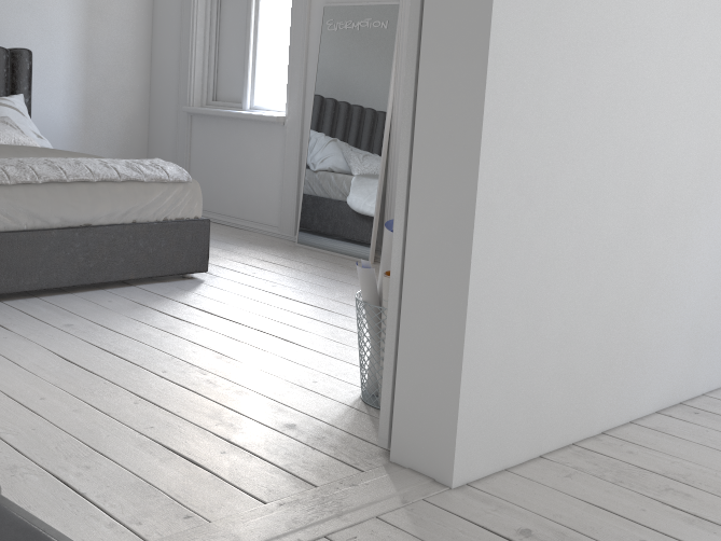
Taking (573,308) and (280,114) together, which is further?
(280,114)

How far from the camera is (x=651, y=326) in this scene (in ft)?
10.7

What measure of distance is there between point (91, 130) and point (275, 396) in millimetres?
4527

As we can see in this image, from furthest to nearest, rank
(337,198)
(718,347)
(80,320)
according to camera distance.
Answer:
(337,198), (80,320), (718,347)

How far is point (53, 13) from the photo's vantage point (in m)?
6.72

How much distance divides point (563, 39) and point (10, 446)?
1890 millimetres

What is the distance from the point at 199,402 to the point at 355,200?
2876mm

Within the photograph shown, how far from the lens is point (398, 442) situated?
8.95 feet

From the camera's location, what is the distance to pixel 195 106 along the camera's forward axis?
706 centimetres

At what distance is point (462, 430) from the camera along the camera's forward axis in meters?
2.59

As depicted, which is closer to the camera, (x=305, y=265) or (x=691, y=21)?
(x=691, y=21)

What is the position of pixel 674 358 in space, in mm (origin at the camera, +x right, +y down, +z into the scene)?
(1086, 302, 3423)

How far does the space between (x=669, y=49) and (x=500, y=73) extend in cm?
88

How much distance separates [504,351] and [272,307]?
1965 mm

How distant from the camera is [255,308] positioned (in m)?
4.42

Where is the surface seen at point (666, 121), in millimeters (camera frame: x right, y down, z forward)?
(975, -478, 3096)

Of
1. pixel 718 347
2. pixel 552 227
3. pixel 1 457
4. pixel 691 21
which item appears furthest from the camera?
pixel 718 347

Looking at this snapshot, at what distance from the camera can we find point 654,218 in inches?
124

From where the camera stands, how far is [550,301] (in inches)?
110

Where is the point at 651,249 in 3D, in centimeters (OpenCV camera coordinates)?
(94, -7, 317)

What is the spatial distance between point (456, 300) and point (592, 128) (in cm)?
69

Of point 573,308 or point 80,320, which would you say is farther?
point 80,320

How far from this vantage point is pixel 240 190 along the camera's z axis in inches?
265
